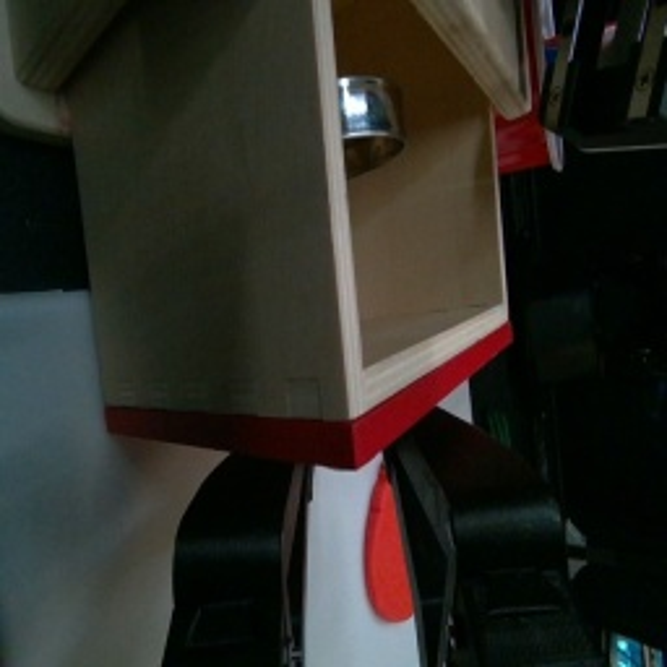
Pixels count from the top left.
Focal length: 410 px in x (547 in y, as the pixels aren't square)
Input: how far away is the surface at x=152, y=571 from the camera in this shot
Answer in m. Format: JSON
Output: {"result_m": 0.136}
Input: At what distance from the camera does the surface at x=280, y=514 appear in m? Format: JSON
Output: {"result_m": 0.076}
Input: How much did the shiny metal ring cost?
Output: I can't tell the ring's price from a photo.
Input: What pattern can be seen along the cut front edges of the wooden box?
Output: Thin layered plywood stripes
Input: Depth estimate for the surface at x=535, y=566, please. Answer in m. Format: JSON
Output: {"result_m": 0.073}
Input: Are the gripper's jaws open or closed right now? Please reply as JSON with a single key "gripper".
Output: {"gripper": "open"}
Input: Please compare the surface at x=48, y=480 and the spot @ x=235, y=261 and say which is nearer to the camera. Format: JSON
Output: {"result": "spot @ x=235, y=261"}
